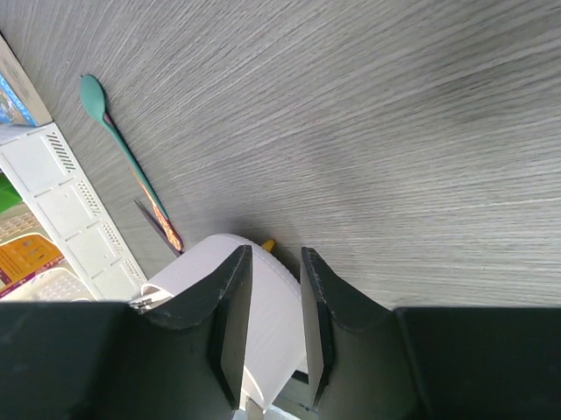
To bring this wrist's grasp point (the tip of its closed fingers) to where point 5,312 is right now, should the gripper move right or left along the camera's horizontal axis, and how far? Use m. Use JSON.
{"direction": "left", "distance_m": 0.025}

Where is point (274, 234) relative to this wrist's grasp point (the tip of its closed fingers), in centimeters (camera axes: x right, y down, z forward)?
(-0.3, 0.4, 14.8)

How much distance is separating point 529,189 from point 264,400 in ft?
0.75

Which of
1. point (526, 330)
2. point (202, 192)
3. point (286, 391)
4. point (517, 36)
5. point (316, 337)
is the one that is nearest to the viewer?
point (526, 330)

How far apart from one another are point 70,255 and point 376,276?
49.4 centimetres

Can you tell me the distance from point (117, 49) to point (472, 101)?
281mm

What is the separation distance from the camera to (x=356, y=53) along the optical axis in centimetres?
16.8

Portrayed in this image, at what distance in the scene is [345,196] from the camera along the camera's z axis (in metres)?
0.22

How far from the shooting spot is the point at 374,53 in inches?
6.40

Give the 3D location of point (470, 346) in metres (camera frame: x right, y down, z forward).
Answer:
(0.018, 0.013, 0.032)

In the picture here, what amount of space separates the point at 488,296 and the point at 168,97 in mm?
272

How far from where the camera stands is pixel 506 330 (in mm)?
33

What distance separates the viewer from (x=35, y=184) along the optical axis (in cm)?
48.5

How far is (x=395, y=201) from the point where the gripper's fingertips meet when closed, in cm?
9.0

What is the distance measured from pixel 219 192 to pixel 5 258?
0.52 m

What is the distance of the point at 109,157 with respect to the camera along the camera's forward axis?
0.43 m

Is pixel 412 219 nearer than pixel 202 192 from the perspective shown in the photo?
Yes

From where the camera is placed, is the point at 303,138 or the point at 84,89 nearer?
the point at 303,138

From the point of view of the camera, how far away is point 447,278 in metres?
0.21

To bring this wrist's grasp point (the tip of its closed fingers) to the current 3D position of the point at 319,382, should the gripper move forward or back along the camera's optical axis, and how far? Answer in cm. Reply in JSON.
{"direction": "back", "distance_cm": 7.4}

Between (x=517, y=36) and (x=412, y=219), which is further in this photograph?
(x=412, y=219)

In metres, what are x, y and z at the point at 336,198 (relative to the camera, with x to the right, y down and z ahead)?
(0.036, -0.008, 0.229)

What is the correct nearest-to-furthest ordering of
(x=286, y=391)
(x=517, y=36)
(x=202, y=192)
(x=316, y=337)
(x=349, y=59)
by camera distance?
(x=316, y=337) → (x=517, y=36) → (x=349, y=59) → (x=202, y=192) → (x=286, y=391)

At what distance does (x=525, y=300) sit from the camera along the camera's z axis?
18.4 centimetres

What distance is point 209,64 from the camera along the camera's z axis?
0.769ft

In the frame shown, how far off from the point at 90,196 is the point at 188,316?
1.819ft

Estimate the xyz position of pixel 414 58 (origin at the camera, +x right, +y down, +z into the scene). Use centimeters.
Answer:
(5.9, -6.8, 15.3)
